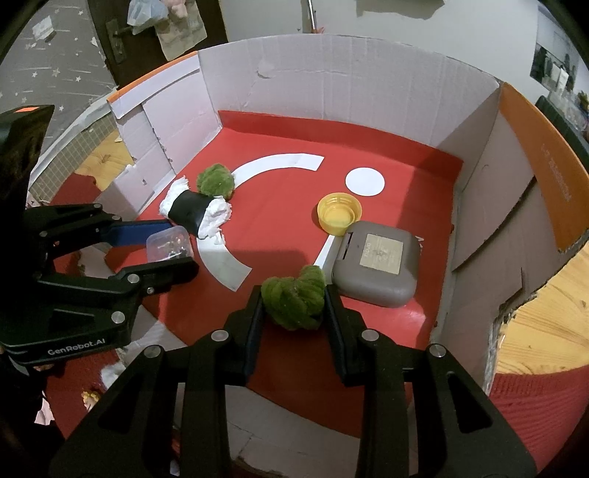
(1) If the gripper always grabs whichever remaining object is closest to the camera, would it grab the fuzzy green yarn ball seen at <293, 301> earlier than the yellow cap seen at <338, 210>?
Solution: yes
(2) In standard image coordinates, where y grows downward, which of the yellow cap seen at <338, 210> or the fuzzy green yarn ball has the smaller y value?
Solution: the yellow cap
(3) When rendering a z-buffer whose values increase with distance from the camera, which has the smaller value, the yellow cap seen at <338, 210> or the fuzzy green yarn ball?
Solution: the fuzzy green yarn ball
